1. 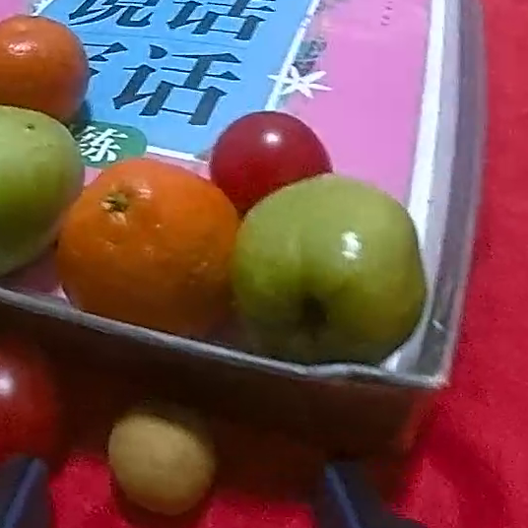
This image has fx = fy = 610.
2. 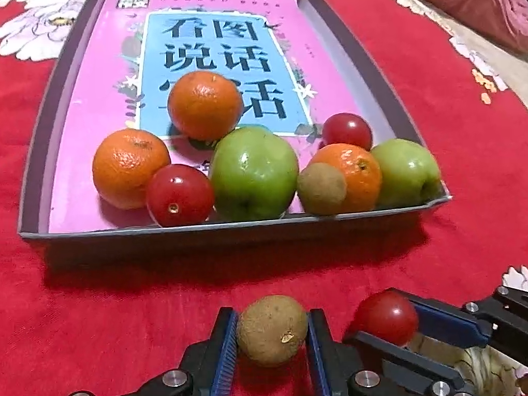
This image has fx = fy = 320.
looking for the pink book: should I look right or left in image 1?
Right.
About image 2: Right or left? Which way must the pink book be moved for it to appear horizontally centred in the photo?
Right.
